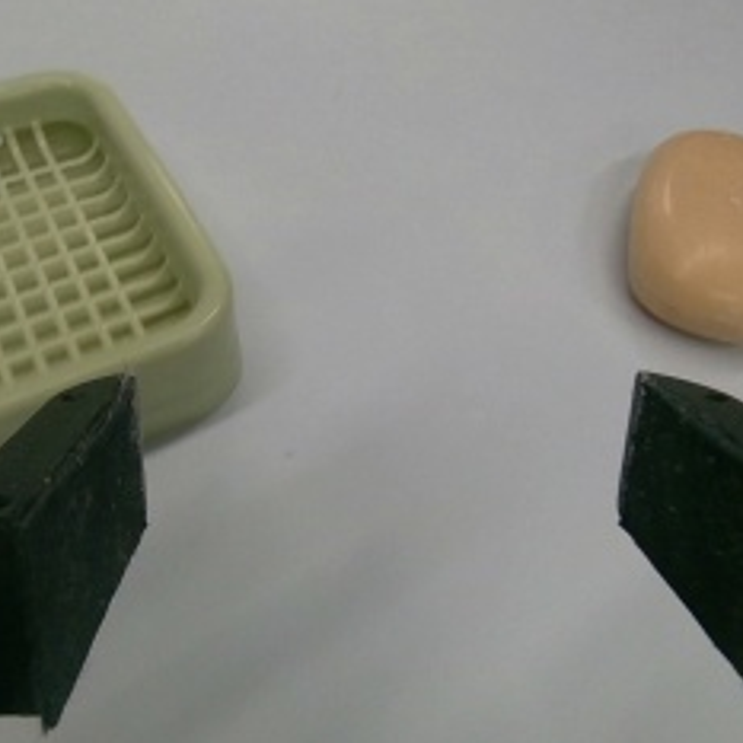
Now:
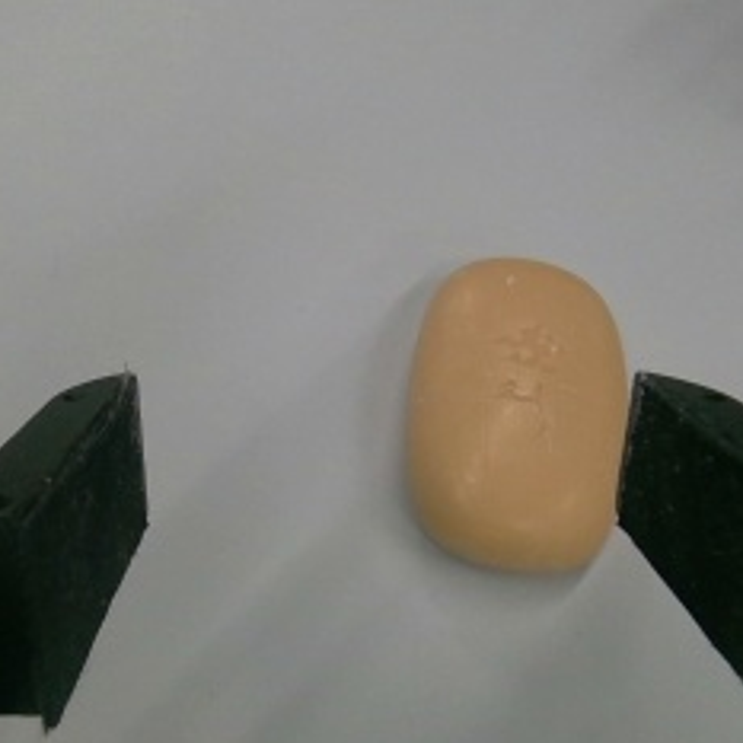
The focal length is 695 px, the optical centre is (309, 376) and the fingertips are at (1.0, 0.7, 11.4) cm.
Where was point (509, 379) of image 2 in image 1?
[725, 193]
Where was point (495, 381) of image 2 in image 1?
[714, 193]
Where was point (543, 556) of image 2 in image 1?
out of view
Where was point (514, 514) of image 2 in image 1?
[724, 287]
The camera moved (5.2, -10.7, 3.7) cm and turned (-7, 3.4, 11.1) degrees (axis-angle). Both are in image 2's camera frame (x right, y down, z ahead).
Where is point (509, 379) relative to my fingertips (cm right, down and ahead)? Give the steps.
In image 1: (725, 193)
Lens distortion: small
With the camera's turn undone = (725, 193) rotated by (7, -3.4, -11.1) degrees = (638, 31)
Shift in y = 31 - 379 = -348 px
Pixels from centre = 31 - 376 = -345 px
Depth = (focal length * move down - pixels from centre * move ahead) / shift = (695 * (-10.7) - (-345) * 3.7) / (-348) = (-7436.5 - (-1276.5)) / (-348) = -6160 / (-348) = 17.7 cm
Right of the camera = (x - centre x) * depth / focal length = (509 - 309) * 17.7 / 695 = 5.1 cm
Down from the camera = (y - centre y) * depth / focal length = (379 - 376) * 17.7 / 695 = 0.1 cm
From the fingertips = (right, down, depth) - fingertips = (5.1, 0.1, 17.7) - (1.0, 0.7, 11.4) = (4.1, -0.6, 6.3) cm
If I closed now, would that point be between the fingertips? no
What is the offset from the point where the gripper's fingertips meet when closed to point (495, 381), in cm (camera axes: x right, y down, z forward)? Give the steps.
In image 1: (714, 193)
Lens distortion: small
With the camera's turn undone = (714, 193) rotated by (7, -3.4, -11.1) degrees = (627, 33)
Shift in y = 33 - 381 = -348 px
Pixels from centre = 33 - 376 = -343 px
Depth = (focal length * move down - pixels from centre * move ahead) / shift = (695 * (-10.7) - (-343) * 3.7) / (-348) = (-7436.5 - (-1269.1)) / (-348) = -6167.4 / (-348) = 17.7 cm
Right of the camera = (x - centre x) * depth / focal length = (495 - 309) * 17.7 / 695 = 4.7 cm
Down from the camera = (y - centre y) * depth / focal length = (381 - 376) * 17.7 / 695 = 0.1 cm
From the fingertips = (right, down, depth) - fingertips = (4.7, 0.1, 17.7) - (1.0, 0.7, 11.4) = (3.7, -0.6, 6.3) cm
If I closed now, would that point be between the fingertips? no
